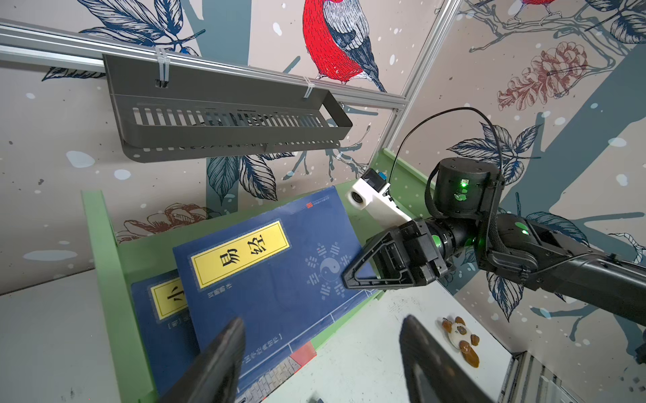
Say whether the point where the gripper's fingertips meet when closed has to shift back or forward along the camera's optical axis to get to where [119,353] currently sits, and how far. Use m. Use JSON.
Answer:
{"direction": "forward", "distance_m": 0.036}

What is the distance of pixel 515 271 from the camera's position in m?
0.264

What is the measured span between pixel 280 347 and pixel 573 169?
0.739m

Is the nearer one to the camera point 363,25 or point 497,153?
point 363,25

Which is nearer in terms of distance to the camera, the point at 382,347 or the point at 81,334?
the point at 81,334

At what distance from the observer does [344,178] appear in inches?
36.60

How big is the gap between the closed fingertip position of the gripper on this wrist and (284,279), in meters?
0.147

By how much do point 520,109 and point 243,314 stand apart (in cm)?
77.0

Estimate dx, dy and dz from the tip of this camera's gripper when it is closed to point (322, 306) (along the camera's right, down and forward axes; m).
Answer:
(0.002, 0.058, 0.147)

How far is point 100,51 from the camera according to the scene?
0.290 meters

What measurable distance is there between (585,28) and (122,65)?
0.874 metres

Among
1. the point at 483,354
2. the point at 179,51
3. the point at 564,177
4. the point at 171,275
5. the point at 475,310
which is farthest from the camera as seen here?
the point at 475,310

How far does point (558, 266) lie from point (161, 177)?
2.175 feet

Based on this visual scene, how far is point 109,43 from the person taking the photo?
0.988ft

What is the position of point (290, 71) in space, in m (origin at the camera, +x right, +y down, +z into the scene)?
(-0.072, -0.271, 0.528)

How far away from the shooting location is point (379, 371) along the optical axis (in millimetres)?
513

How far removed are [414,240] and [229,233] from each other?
20.0 centimetres

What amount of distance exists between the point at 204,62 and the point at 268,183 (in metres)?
0.366

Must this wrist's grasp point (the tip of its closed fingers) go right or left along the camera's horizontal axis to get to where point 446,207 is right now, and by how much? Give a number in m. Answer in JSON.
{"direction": "right", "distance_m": 0.160}

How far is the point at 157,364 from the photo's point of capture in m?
0.181

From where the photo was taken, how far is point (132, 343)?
135mm

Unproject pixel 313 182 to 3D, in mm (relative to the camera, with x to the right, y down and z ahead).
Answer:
(-31, -49, 828)

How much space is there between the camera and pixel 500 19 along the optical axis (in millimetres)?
594

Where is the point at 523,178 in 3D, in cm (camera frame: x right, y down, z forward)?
(54.3, -4.4, 61.1)

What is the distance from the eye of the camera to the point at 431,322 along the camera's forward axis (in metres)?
0.656

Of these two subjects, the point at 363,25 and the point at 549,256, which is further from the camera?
the point at 363,25

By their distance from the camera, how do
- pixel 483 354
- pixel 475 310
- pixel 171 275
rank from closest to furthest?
pixel 171 275, pixel 483 354, pixel 475 310
